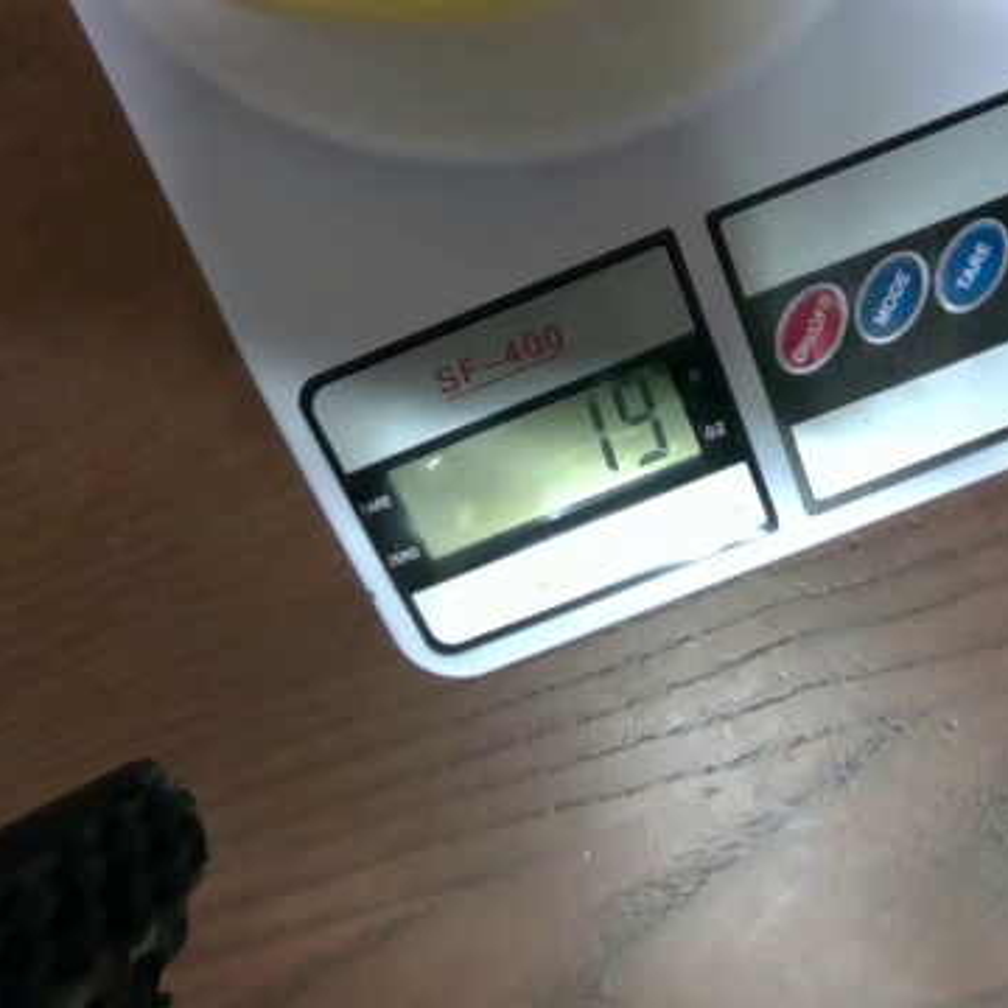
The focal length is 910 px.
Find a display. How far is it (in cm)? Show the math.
Pixel: (606, 435)
Opposite edges: (412, 518), (682, 407)
Apparent size = sqrt((682 - 412)**2 + (518 - 407)**2) = 292 px
Actual size ~ 5.0 cm
Distance = focal length * actual size / apparent size = 910 * 5.0 / 292 = 15.6 cm
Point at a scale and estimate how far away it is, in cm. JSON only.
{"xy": [642, 348], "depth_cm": 15.2}
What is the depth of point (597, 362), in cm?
15.2
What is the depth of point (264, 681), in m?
0.184
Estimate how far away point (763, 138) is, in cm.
14.3
